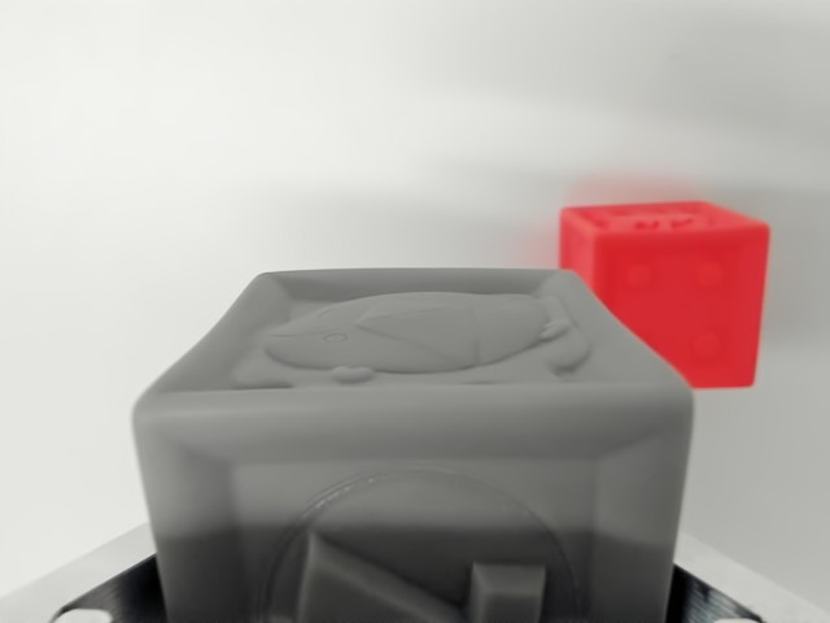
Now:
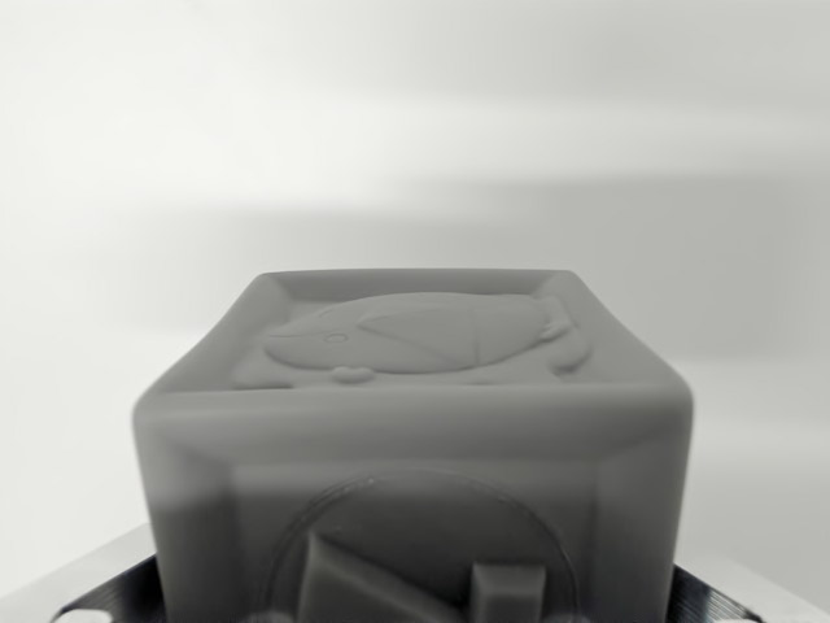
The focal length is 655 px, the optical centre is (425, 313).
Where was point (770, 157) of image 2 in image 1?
[156, 181]
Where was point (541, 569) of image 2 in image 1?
on the gripper
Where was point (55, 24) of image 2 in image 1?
out of view
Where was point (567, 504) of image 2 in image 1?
moved
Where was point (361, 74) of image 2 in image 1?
out of view
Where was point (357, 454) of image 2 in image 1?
moved
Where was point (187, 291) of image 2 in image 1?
out of view
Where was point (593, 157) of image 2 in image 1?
[13, 166]
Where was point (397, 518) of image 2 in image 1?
moved
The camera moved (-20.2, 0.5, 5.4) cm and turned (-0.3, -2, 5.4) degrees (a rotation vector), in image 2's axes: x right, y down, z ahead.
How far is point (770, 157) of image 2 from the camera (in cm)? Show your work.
In image 1: (156, 181)
Lens distortion: small
With the camera's turn undone = (156, 181) rotated by (0.3, 2, -5.4) degrees = (171, 204)
Disparity in x = 171 - 770 = -599 px
Pixels from centre = 171 - 425 = -254 px
Depth = (focal length × move right - pixels from centre × move ahead) / disparity = (655 × (-20.2) - (-254) × 5.4) / (-599) = (-13231 - (-1371.6)) / (-599) = -11859.4 / (-599) = 19.8 cm
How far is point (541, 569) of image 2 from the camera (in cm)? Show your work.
In image 1: it moves with the camera, so can't triangulate
Depth ≈ 7.3 cm
